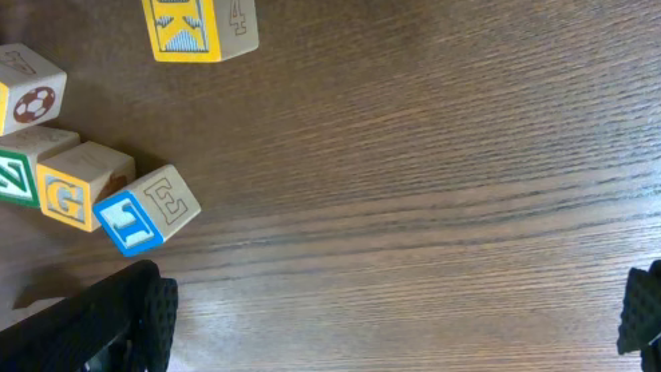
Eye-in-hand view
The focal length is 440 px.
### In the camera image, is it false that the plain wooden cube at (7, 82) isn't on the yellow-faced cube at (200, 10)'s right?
no

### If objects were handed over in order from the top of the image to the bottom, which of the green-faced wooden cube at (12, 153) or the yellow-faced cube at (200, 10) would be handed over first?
the yellow-faced cube

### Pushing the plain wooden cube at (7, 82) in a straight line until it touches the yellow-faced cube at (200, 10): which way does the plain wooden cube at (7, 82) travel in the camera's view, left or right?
right

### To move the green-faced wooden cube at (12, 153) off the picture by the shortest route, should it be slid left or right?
left

